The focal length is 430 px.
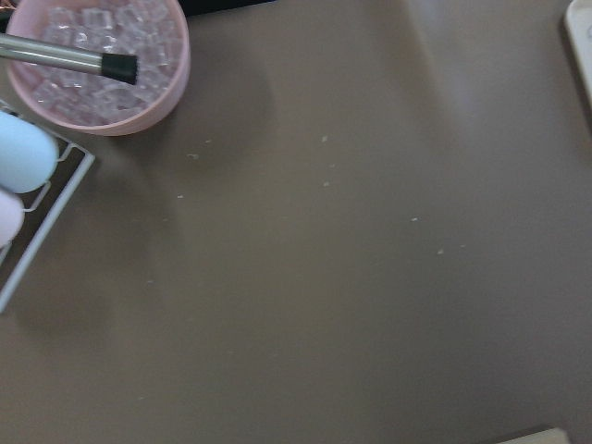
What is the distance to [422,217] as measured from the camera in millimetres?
496

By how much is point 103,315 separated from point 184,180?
178 mm

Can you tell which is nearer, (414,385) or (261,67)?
(414,385)

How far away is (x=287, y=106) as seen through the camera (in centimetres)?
51.3

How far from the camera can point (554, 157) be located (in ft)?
1.644

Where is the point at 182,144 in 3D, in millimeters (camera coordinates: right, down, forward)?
(-135, -95, 512)

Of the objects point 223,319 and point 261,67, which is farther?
point 261,67

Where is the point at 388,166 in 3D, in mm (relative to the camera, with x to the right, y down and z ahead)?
(107, -67, 504)

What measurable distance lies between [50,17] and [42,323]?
0.336 meters

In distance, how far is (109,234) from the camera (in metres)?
0.498

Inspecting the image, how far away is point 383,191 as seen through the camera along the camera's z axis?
1.642 feet

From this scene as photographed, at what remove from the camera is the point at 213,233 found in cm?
49.6

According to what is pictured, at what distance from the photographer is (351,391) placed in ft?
1.557

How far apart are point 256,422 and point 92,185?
1.082 feet

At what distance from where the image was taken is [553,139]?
1.652 ft

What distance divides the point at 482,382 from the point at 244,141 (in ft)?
1.256

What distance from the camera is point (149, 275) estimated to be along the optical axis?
0.490 metres

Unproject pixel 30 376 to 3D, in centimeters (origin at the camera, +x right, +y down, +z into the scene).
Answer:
(-29.9, 17.1, 48.1)

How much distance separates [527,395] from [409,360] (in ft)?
0.440

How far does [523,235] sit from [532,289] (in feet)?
0.200

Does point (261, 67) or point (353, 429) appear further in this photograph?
point (261, 67)
